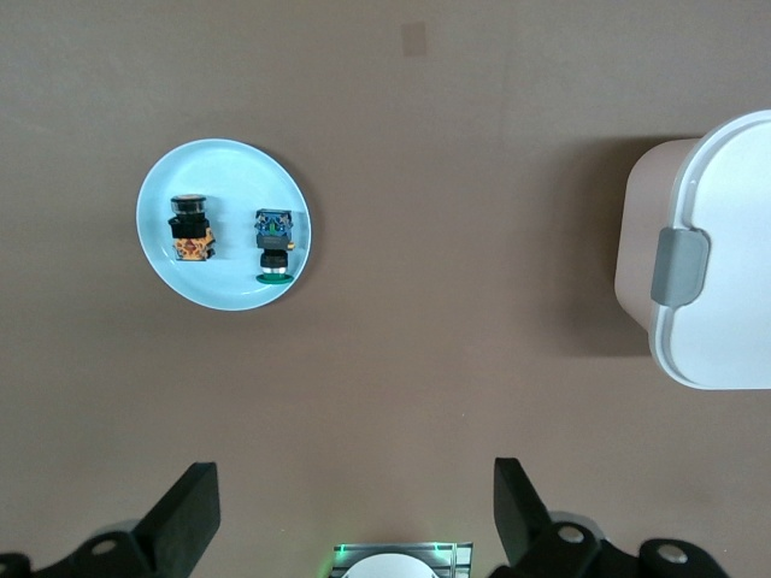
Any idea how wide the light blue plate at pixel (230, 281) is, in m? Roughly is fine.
0.19 metres
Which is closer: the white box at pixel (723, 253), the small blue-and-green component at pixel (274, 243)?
the white box
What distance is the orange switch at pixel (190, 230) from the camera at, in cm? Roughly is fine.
49 centimetres
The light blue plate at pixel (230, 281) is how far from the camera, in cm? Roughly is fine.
53 centimetres
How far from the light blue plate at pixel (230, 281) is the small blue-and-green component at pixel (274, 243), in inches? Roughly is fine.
3 inches
